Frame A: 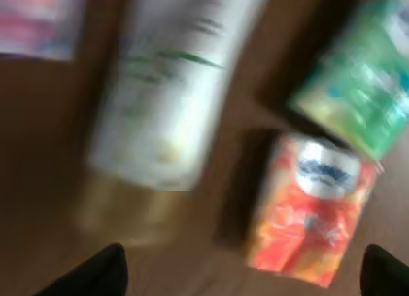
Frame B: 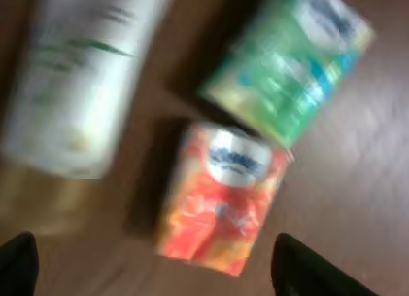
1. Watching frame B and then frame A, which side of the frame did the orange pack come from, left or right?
Left.
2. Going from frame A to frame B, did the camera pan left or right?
Right.
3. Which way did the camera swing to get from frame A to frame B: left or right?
Right.
